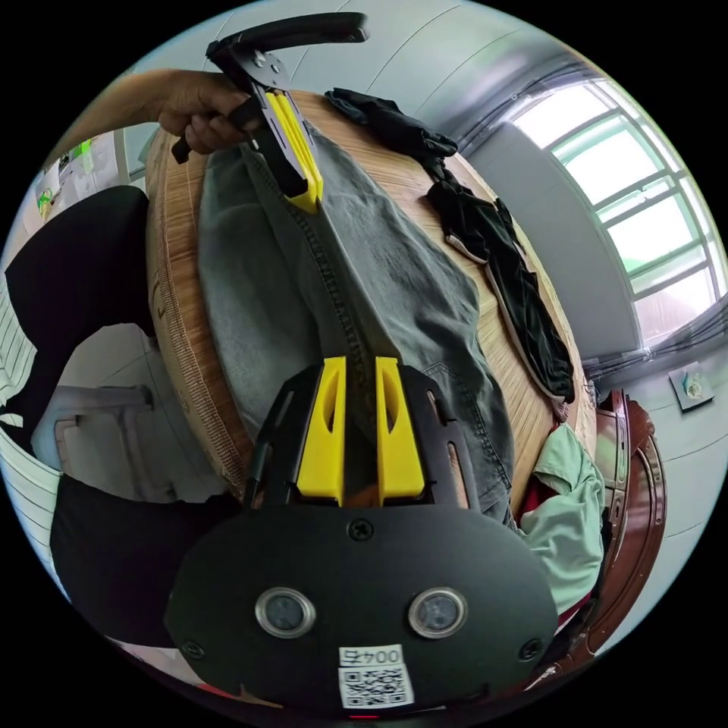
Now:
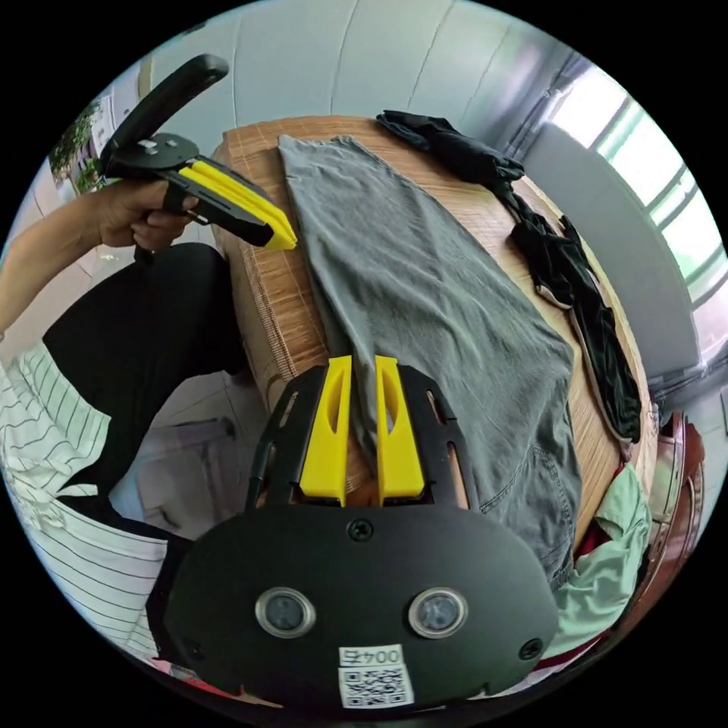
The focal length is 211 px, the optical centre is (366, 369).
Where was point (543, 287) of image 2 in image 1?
[453, 237]
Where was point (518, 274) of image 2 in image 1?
[426, 223]
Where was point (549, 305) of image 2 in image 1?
[460, 255]
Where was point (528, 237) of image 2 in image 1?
[444, 196]
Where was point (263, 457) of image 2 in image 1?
on the gripper
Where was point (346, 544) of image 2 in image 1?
on the gripper
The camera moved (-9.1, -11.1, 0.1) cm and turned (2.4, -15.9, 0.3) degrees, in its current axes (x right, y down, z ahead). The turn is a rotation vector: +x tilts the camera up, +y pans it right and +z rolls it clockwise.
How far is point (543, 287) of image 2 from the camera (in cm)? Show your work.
Same point in image 1: (453, 237)
Lens distortion: too large to triangulate
Depth by eye ≈ 36.5 cm
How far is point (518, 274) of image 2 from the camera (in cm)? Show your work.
Same point in image 1: (426, 223)
Lens distortion: too large to triangulate
Depth by eye ≈ 36.9 cm
